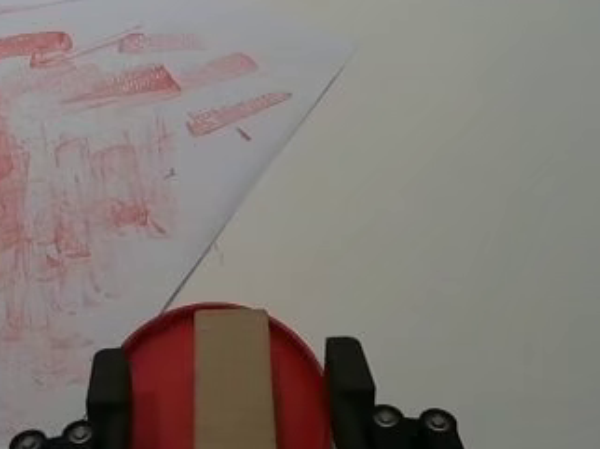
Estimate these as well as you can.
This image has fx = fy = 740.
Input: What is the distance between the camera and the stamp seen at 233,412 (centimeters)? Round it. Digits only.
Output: 17
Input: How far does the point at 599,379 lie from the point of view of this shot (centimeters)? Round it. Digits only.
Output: 23
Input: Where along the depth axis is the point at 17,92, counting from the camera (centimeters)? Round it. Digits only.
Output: 26
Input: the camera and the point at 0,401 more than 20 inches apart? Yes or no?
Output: No.
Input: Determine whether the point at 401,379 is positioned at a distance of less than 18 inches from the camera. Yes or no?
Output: Yes.
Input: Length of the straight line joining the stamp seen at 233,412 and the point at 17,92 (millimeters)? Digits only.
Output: 162
